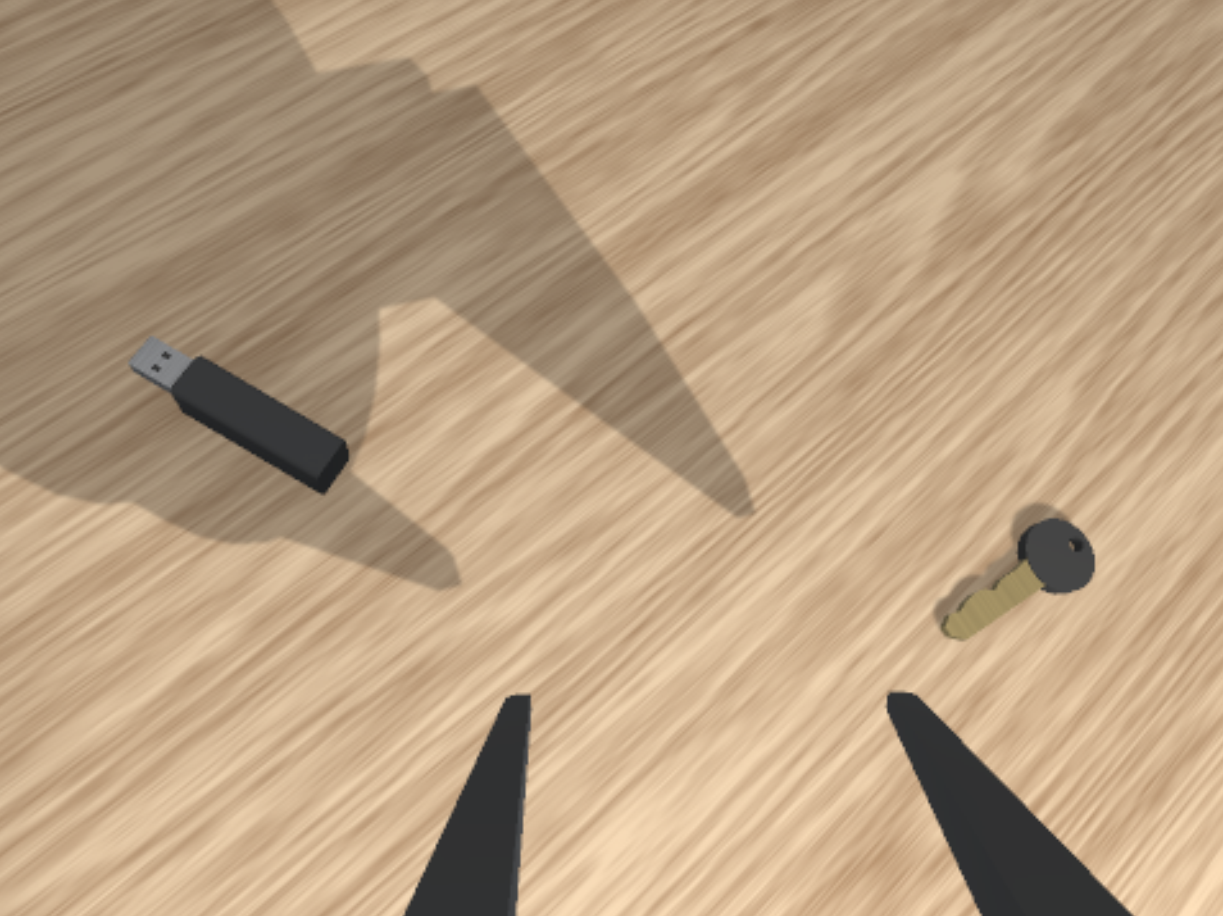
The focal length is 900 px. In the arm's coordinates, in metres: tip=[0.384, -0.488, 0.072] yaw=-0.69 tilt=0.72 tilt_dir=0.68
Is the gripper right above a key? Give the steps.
Key: pixel (1029, 576)
Going straight down, the gripper lands at: (670, 711)
Error right in the picture ~ 0.091 m
Error up in the picture ~ 0.033 m
Picture right, in the arm's axes = (cos(yaw), sin(yaw)) = (cos(-0.69), sin(-0.69)) = (0.771, -0.637)
Picture up, in the arm's axes = (-sin(yaw), cos(yaw)) = (0.637, 0.771)
Move = error right * picture right + error up * picture up = 0.091 * (0.771, -0.637) + 0.033 * (0.637, 0.771) = (0.091, -0.033) m
New position = tip + move = (0.384, -0.488) + (0.091, -0.033) = (0.475, -0.521) m
Distance to move = sqrt(0.091**2 + (-0.033)**2) = 0.097 m
Lined up (within 0.02 m)? 0.097 >= 0.02, so no
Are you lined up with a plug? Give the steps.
Plug: pixel (244, 414)
Going straight down, the gripper lands at: (670, 711)
Error right in the picture ~ -0.094 m
Error up in the picture ~ 0.059 m
Picture right, in the arm's axes = (cos(yaw), sin(yaw)) = (cos(-0.69), sin(-0.69)) = (0.771, -0.637)
Picture up, in the arm's axes = (-sin(yaw), cos(yaw)) = (0.637, 0.771)
Move = error right * picture right + error up * picture up = -0.094 * (0.771, -0.637) + 0.059 * (0.637, 0.771) = (-0.035, 0.105) m
New position = tip + move = (0.384, -0.488) + (-0.035, 0.105) = (0.349, -0.383) m
Distance to move = sqrt((-0.035)**2 + 0.105**2) = 0.111 m
Lined up (within 0.02 m)? 0.111 >= 0.02, so no
